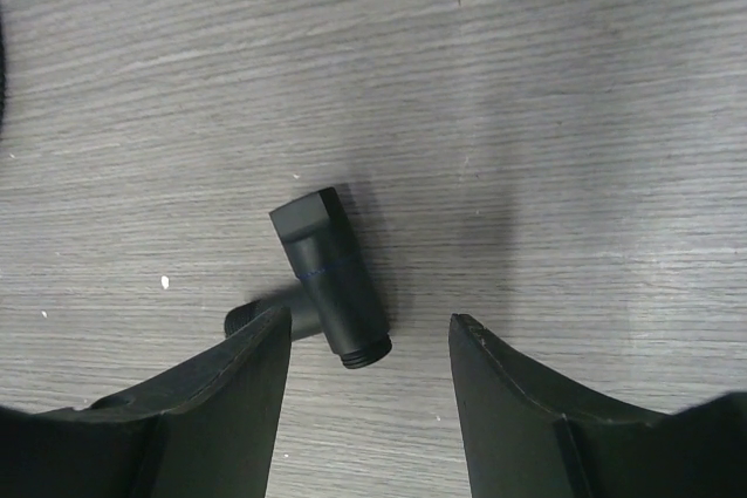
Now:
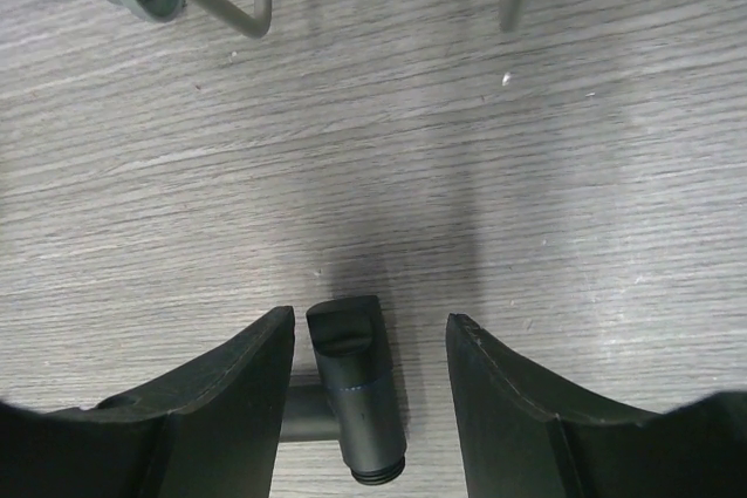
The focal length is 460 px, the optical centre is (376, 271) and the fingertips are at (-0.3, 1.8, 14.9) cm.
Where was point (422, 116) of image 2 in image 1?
[400, 20]
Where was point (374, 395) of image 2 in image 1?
[339, 276]
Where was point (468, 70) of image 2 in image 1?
out of view
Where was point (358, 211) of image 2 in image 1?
[337, 115]
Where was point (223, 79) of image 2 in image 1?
out of view
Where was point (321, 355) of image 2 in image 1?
[288, 247]
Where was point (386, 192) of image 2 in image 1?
[364, 97]
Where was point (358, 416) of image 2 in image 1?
[331, 302]
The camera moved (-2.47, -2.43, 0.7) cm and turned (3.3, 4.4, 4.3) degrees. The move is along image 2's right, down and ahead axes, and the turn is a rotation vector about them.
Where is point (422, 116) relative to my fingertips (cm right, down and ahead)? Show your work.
In image 1: (400, 20)
Lens distortion: small
Without the rotation = (400, 20) rotated by (-3.3, -4.4, -4.3) degrees = (347, 54)
Parallax in x = 347 - 422 = -75 px
Pixels from centre = 347 - 376 = -29 px
Depth = (focal length * move right - pixels from centre * move ahead) / parallax = (460 * (-2.47) - (-29) * 0.7) / (-75) = (-1136.2 - (-20.3)) / (-75) = -1115.9 / (-75) = 14.9 cm
Right of the camera = (x - centre x) * depth / focal length = (422 - 376) * 14.9 / 460 = 1.5 cm
Down from the camera = (y - centre y) * depth / focal length = (116 - 271) * 14.9 / 460 = -5.0 cm
From the fingertips = (right, down, depth) - fingertips = (1.5, -5.0, 14.9) - (-0.3, 1.8, 14.9) = (1.8, -6.8, 0.0) cm
Would closing now pinch that exact spot? no
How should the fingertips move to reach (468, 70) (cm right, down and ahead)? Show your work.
In image 1: out of view, so can't triangulate
Estimated depth ≈ 14.5 cm
Right of the camera = (x - centre x) * depth / focal length = (468 - 376) * 14.5 / 460 = 2.9 cm
Down from the camera = (y - centre y) * depth / focal length = (70 - 271) * 14.5 / 460 = -6.3 cm
From the fingertips = (right, down, depth) - fingertips = (2.9, -6.3, 14.5) - (-0.3, 1.8, 14.9) = (3.2, -8.1, -0.4) cm
Would closing now pinch that exact spot? no
